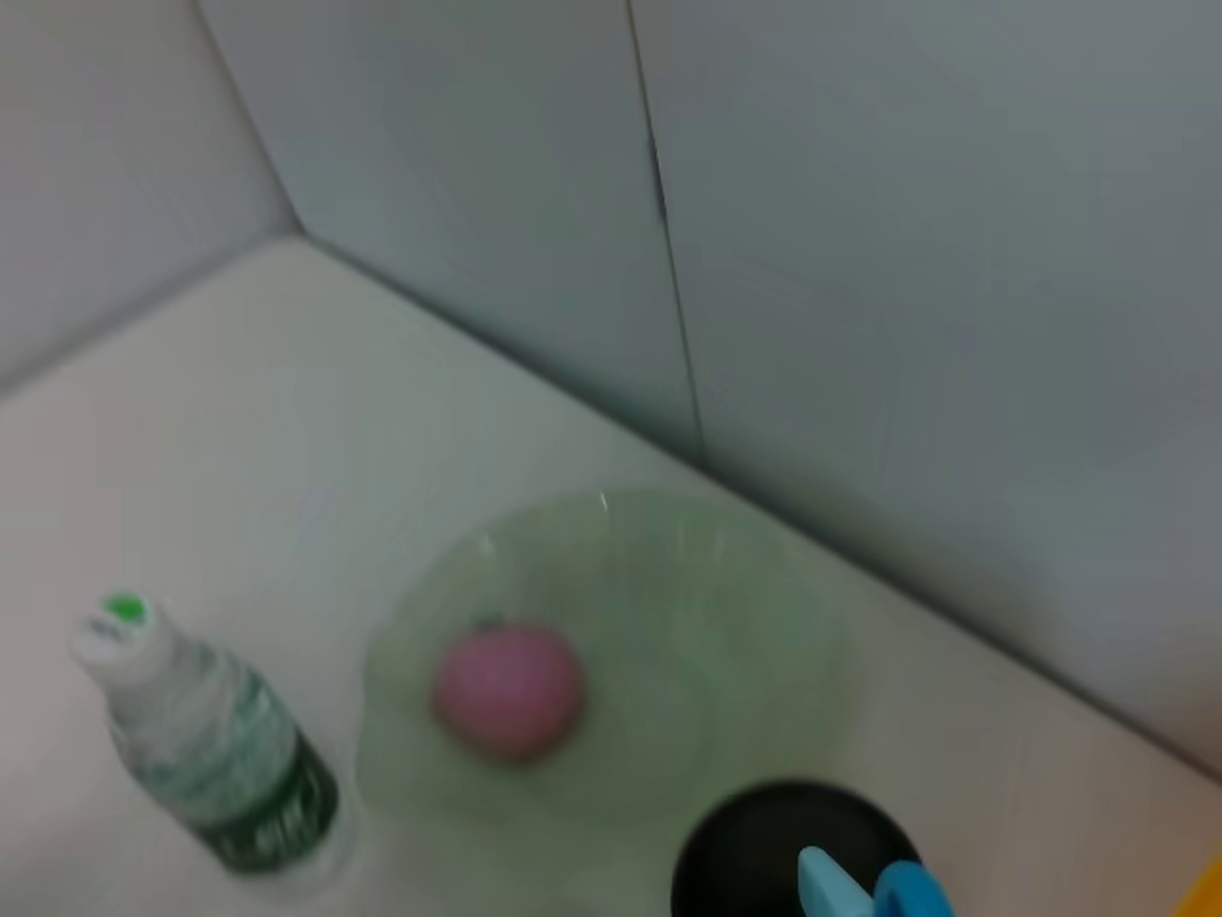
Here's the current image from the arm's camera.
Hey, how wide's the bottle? 2.3 in
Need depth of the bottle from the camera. 16.6 in
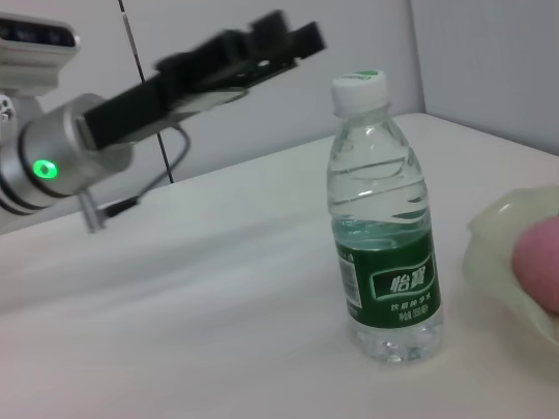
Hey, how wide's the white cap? 1.2 in
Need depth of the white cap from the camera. 13.4 in
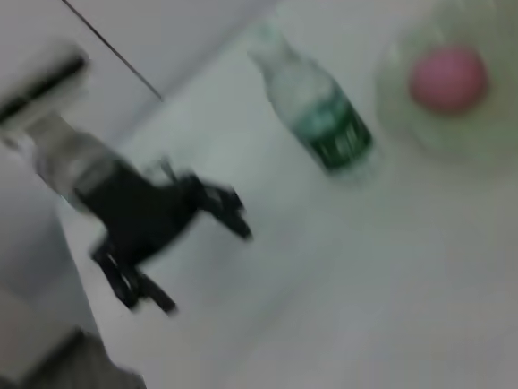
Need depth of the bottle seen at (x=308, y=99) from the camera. 17.6 in
